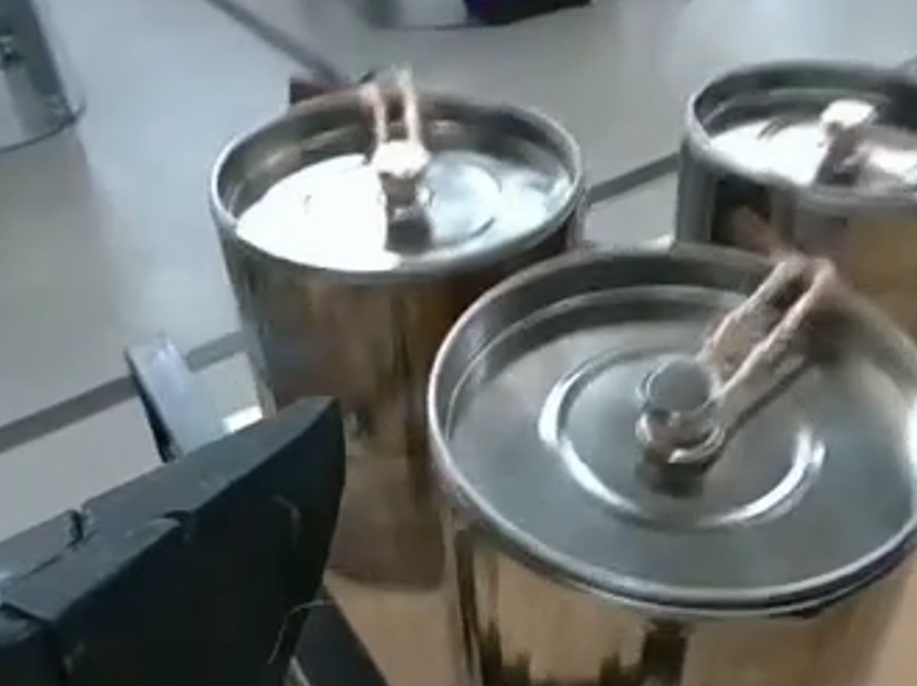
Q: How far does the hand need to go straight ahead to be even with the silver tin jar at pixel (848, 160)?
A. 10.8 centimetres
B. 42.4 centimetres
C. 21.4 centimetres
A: A
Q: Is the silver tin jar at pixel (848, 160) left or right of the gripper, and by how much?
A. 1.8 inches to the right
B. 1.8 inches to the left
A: A
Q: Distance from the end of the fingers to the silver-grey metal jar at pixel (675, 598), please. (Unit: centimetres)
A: 1.7 centimetres
